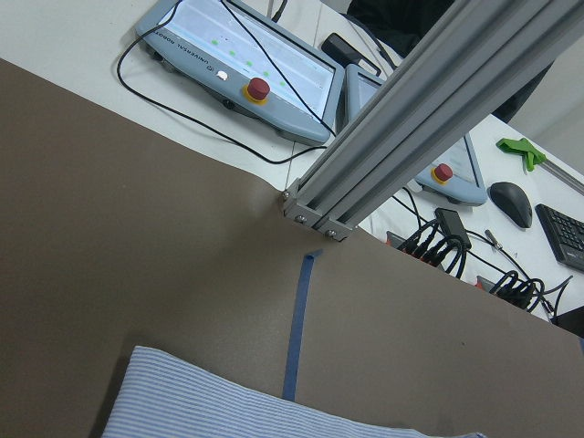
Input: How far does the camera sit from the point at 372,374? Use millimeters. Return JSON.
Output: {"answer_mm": 346}
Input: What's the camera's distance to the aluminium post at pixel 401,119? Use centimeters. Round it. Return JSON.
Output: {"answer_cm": 30}
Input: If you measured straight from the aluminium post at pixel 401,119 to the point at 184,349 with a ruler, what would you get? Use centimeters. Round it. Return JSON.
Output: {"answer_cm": 21}
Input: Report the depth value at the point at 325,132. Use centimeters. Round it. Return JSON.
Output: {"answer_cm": 62}
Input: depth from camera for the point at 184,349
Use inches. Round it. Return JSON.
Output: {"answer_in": 11}
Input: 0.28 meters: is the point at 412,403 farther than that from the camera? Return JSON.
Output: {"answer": true}
